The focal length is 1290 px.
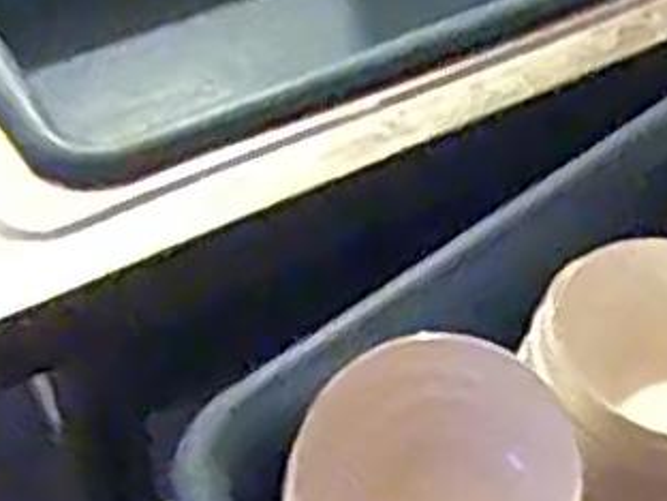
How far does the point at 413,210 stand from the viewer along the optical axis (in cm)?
72.3

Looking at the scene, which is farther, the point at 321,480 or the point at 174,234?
the point at 174,234

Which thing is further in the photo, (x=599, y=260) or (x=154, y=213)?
(x=154, y=213)

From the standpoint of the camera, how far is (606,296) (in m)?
0.584

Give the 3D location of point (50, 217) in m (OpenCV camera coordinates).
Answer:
(-0.143, -0.017, 0.660)

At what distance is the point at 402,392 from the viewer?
524 millimetres

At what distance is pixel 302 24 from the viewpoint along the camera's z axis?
1017 mm

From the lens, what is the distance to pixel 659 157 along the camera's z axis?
0.677 m

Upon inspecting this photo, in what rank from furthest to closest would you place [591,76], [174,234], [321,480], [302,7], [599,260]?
[302,7], [591,76], [174,234], [599,260], [321,480]

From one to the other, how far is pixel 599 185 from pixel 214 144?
20.5 centimetres

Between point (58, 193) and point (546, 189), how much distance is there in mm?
247

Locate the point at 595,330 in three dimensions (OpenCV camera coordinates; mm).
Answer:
(120, 37, 586)

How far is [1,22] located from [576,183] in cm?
48.7

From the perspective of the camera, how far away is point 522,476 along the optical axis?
0.510 meters

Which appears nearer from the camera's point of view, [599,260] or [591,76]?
[599,260]

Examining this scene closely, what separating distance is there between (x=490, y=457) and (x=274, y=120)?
0.834 feet

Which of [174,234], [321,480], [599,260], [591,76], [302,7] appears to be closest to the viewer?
[321,480]

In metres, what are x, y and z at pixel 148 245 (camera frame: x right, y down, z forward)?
(-0.093, -0.003, 0.654)

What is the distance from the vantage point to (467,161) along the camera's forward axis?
2.353 feet

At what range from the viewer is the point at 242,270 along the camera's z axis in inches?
27.50

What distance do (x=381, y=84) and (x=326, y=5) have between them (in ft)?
1.094

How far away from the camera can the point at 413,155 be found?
2.304ft

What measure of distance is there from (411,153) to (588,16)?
0.161 metres
